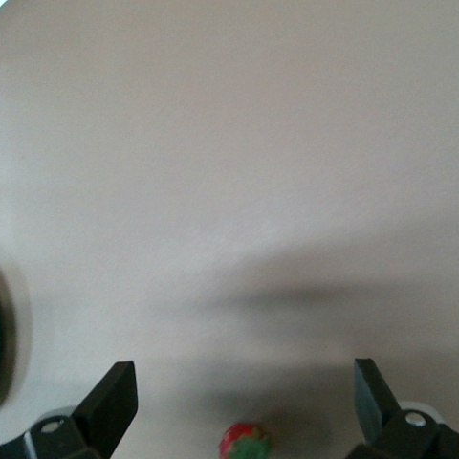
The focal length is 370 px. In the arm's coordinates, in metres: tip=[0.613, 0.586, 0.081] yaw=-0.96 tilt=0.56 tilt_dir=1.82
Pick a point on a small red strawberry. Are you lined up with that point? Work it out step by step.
Small red strawberry: at (245, 440)
Where the gripper would land: (315, 333)
Offset right in the picture ≈ -0.047 m
Offset up in the picture ≈ -0.071 m
Picture right, in the arm's axes = (cos(yaw), sin(yaw)) = (cos(-0.96), sin(-0.96)) = (0.574, -0.819)
Picture up, in the arm's axes = (-sin(yaw), cos(yaw)) = (0.819, 0.574)
Move = offset right × picture right + offset up × picture up = -0.047 × (0.574, -0.819) + (-0.071) × (0.819, 0.574) = (-0.085, -0.002) m
Target = tip + move = (0.613, 0.586) + (-0.085, -0.002) = (0.528, 0.584) m
Length of the move = √((-0.085)² + (-0.002)²) = 0.085 m
Lined up (within 0.02 m)? 0.085 ≥ 0.02, so no
